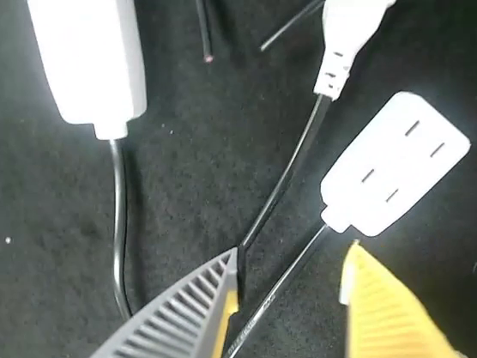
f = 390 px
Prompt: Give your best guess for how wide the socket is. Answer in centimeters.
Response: 3.2

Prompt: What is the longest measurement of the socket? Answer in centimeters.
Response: 5.7

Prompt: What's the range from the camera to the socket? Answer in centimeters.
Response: 14.0

